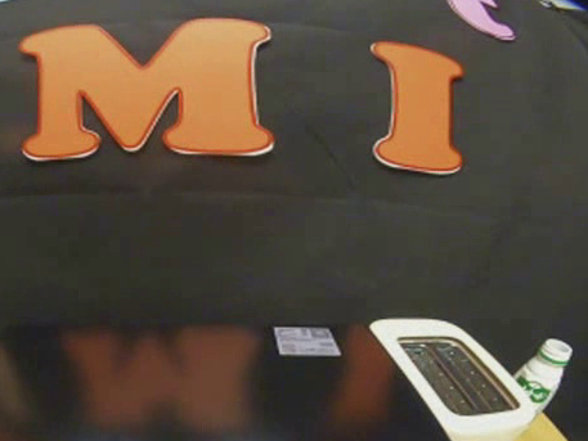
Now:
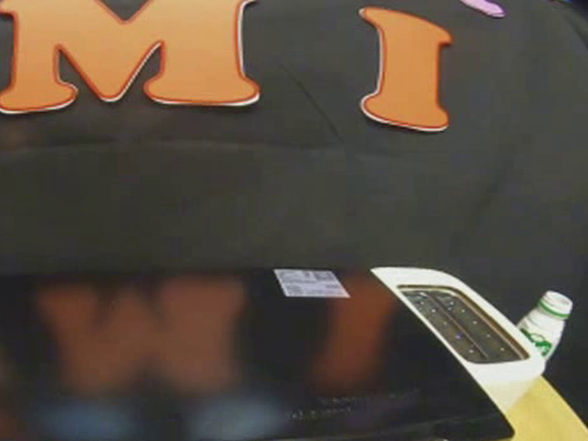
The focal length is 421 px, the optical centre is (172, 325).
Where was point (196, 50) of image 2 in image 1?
[211, 97]
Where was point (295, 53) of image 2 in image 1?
[308, 101]
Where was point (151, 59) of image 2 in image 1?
[169, 107]
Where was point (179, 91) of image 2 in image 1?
[196, 141]
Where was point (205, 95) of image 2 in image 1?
[221, 145]
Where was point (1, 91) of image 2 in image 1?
[28, 137]
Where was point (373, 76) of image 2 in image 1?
[385, 118]
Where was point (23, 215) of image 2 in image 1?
[51, 257]
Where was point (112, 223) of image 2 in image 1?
[135, 267]
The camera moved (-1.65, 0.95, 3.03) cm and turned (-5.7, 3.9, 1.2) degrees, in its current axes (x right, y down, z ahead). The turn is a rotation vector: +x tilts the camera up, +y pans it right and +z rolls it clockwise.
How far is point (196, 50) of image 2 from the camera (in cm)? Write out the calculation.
In image 1: (211, 97)
Lens distortion: too large to triangulate
Estimated depth ≈ 46.6 cm
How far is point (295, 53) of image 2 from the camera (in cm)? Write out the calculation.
In image 1: (308, 101)
Lens distortion: too large to triangulate
Estimated depth ≈ 46.2 cm
